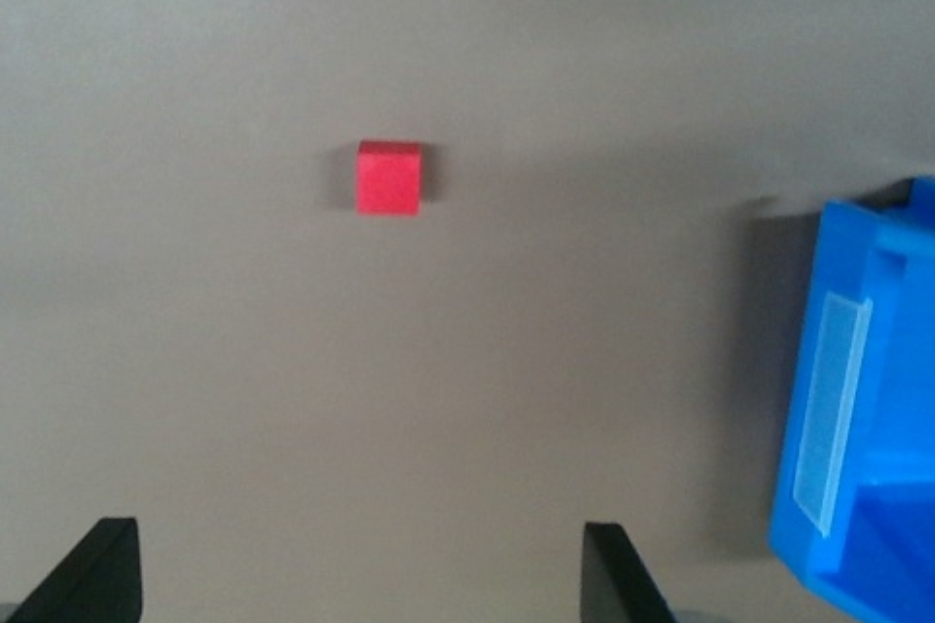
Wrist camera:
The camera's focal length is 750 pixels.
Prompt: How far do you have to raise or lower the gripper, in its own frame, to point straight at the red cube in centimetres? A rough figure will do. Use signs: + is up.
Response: +10

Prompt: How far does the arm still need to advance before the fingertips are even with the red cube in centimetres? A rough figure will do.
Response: 25

